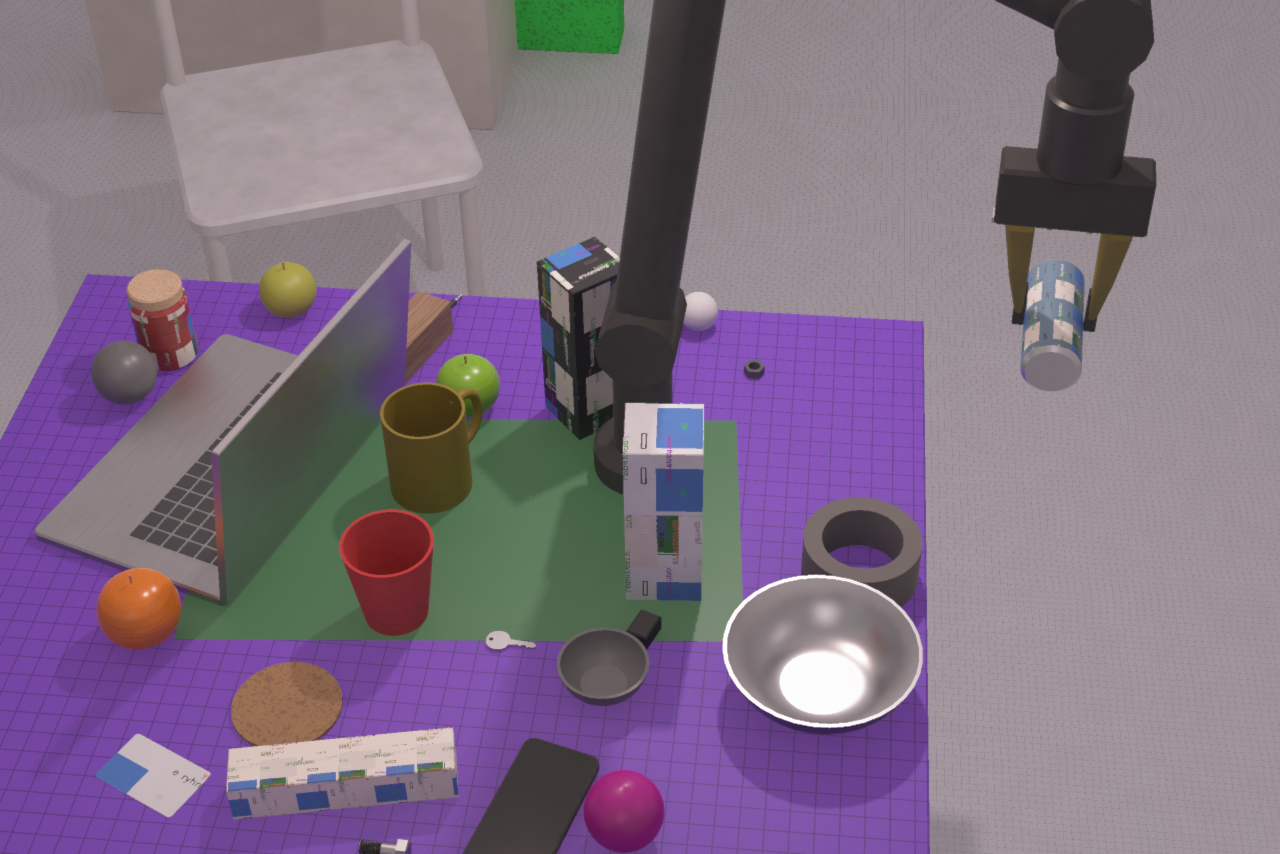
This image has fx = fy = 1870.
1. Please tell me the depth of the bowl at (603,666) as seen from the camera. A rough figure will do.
approx. 1.7 m
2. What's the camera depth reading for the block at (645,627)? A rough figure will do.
approx. 1.7 m
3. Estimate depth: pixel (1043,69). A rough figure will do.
approx. 3.8 m
